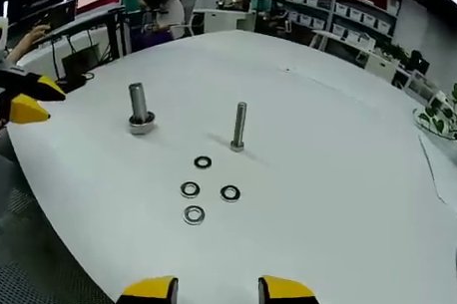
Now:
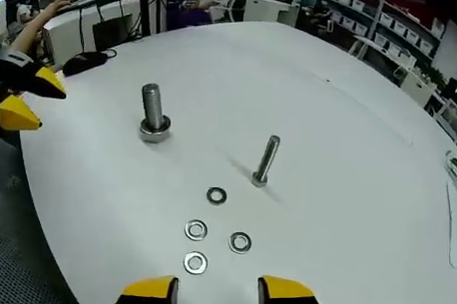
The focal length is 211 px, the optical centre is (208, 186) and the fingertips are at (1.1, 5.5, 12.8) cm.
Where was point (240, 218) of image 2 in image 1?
[227, 176]
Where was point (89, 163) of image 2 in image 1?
[86, 157]
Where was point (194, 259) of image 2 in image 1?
[191, 212]
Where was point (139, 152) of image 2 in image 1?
[128, 142]
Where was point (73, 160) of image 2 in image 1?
[71, 157]
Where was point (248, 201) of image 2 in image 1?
[231, 163]
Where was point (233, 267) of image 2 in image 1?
[228, 214]
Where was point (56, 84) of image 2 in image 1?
[57, 88]
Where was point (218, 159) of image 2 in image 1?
[199, 138]
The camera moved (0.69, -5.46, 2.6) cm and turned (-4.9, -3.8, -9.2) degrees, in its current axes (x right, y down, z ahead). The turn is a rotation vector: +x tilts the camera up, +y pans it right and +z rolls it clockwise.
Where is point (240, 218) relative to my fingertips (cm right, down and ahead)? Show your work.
In image 1: (227, 176)
Lens distortion: small
Corrected for the turn = (227, 176) rotated by (4.9, 3.8, 9.2) degrees = (244, 162)
Shift in y = 162 - 218 = -56 px
Pixels from centre = 162 - 186 = -24 px
Depth = (focal length * move down - pixels from centre * move ahead) / shift = (211 * (-5.46) - (-24) * 2.6) / (-56) = (-1152.06 - (-62.4)) / (-56) = -1089.66 / (-56) = 19.5 cm
Right of the camera = (x - centre x) * depth / focal length = (240 - 208) * 19.5 / 211 = 3.0 cm
Down from the camera = (y - centre y) * depth / focal length = (218 - 186) * 19.5 / 211 = 3.0 cm
Offset = (right, down, depth) - fingertips = (3.0, 3.0, 19.5) - (1.1, 5.5, 12.8) = (1.9, -2.5, 6.7) cm
Would the fingertips close on that exact spot? no
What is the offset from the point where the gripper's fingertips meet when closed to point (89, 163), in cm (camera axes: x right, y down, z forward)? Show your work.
In image 1: (86, 157)
Lens distortion: too large to triangulate
Depth by eye ≈ 21.6 cm
Right of the camera ≈ -13.9 cm
Down from the camera ≈ -2.6 cm
Offset = (right, down, depth) - fingertips = (-13.9, -2.6, 21.6) - (1.1, 5.5, 12.8) = (-15.0, -8.1, 8.8) cm
Would the fingertips close on that exact spot? no
